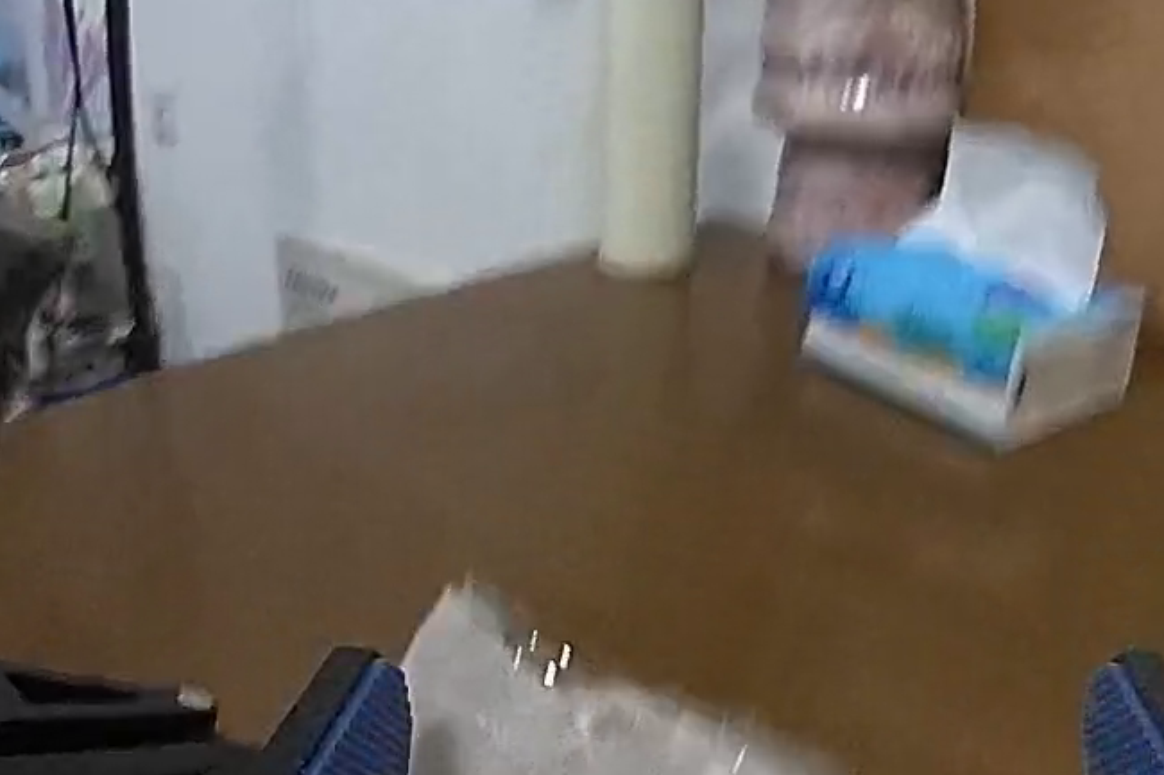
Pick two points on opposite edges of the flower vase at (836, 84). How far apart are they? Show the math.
Physical span: about 12.4 cm
Opposite edges: (759, 78), (959, 96)
Apparent span = sqrt((959 - 759)^2 + (96 - 78)^2) = 201 px
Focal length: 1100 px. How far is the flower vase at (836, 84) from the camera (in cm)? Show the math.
Distance from the camera = focal length * physical span / apparent span = 1100 * 12.4 / 201 = 67.9 cm
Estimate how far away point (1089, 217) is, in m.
0.479
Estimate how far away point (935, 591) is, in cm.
36.3
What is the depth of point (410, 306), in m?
0.613
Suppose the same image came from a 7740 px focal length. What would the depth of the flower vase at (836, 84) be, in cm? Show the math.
Distance from the camera = focal length * physical span / apparent span = 7740 * 12.4 / 201 = 477.5 cm
